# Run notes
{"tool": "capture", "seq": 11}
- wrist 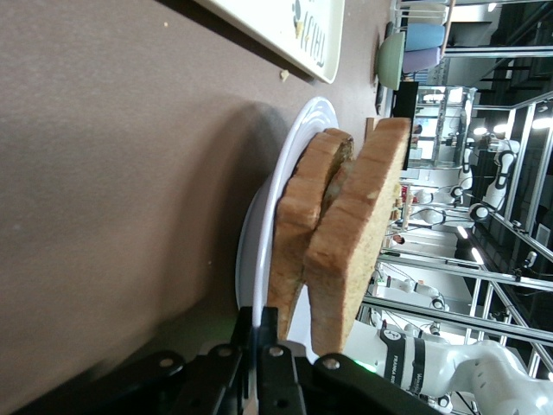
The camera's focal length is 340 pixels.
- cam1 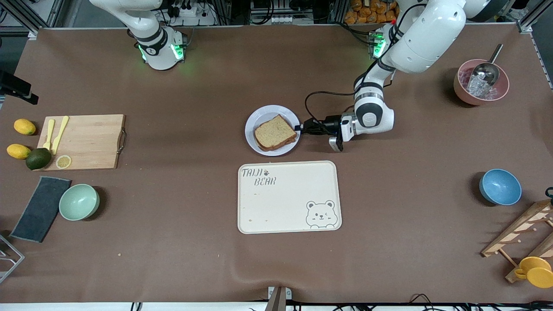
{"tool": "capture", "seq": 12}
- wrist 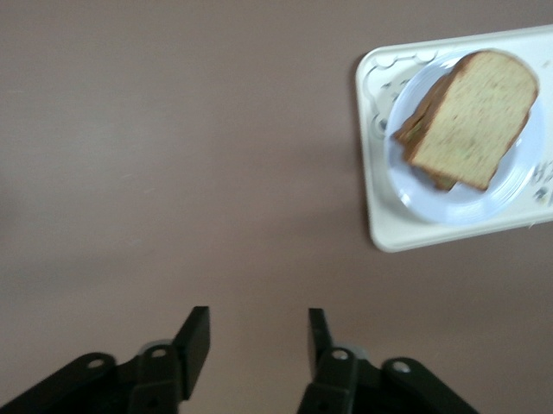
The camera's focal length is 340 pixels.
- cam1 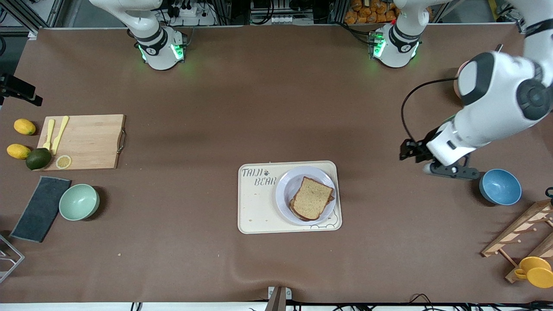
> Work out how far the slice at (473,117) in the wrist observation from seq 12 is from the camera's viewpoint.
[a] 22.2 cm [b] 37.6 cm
b
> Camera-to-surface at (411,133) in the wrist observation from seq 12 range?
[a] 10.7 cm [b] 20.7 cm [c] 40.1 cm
c
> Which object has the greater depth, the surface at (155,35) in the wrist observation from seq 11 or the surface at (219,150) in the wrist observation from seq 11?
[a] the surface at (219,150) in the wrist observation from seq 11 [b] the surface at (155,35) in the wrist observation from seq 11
a
